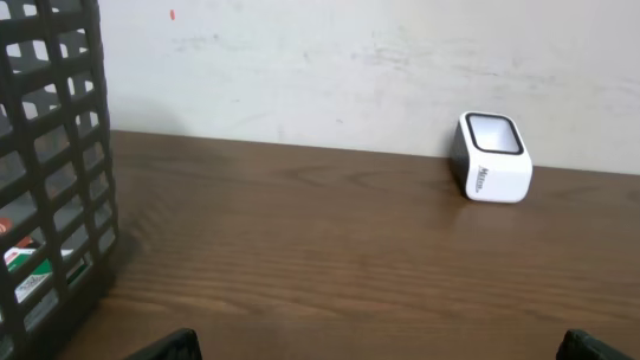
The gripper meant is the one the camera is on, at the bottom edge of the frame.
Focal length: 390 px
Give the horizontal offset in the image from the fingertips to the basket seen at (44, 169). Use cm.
17.6cm left
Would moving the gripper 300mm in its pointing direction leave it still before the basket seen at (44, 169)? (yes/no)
no
